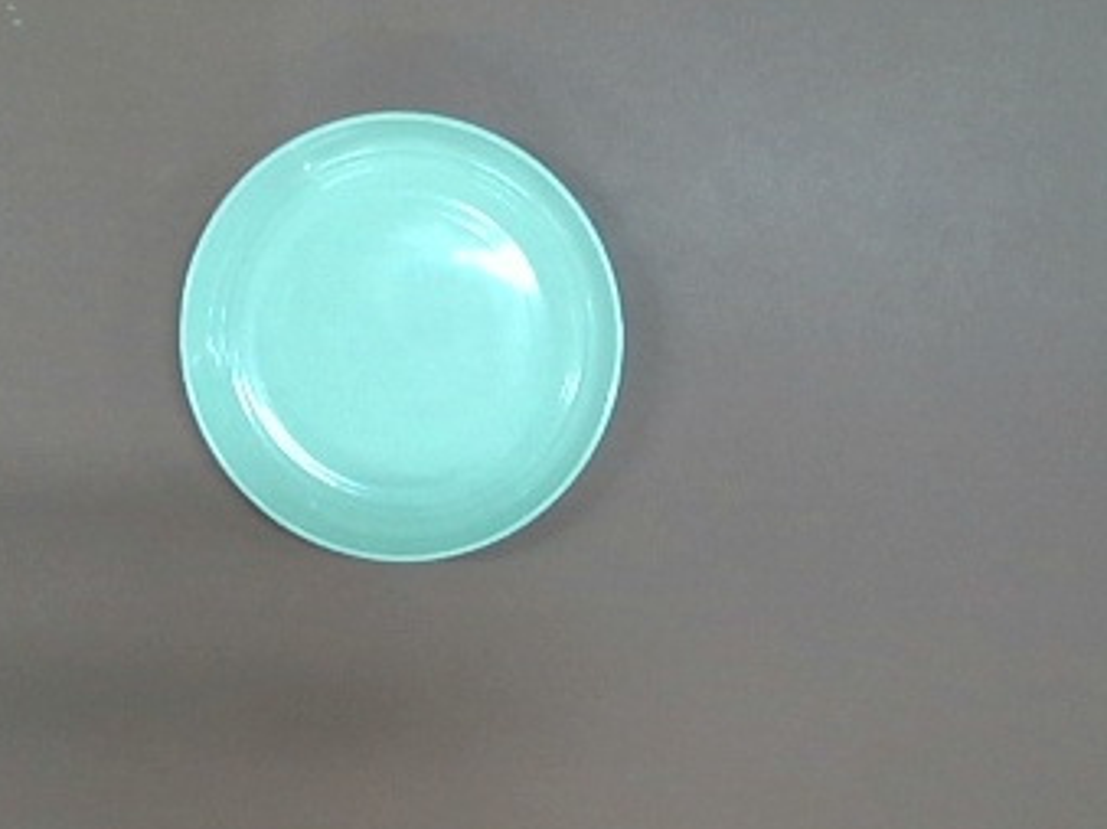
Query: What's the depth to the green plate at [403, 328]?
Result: Maybe 585 millimetres.
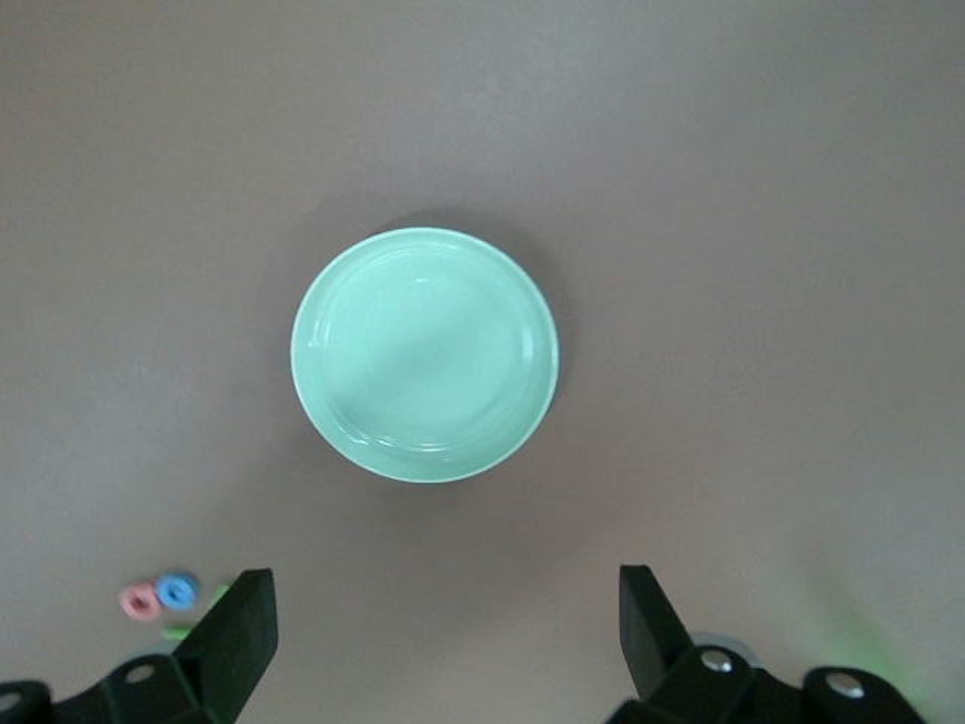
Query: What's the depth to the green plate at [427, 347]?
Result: Maybe 454 millimetres.
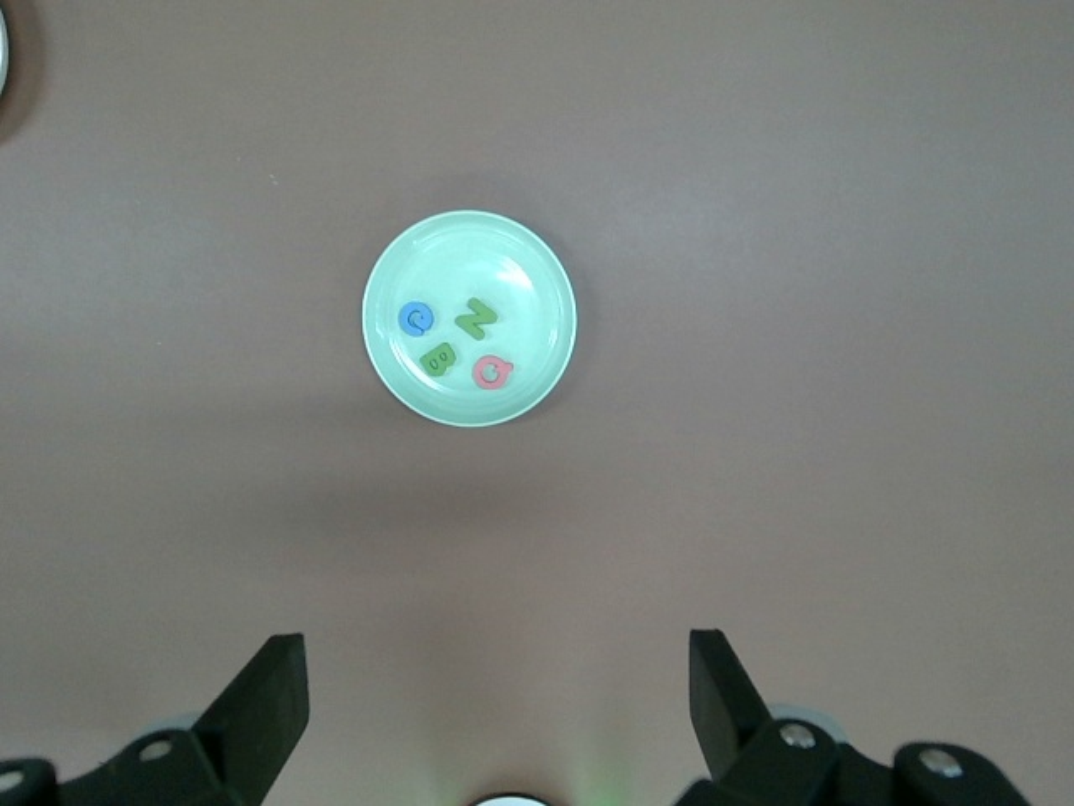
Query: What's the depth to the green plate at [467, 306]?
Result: Maybe 619 millimetres.
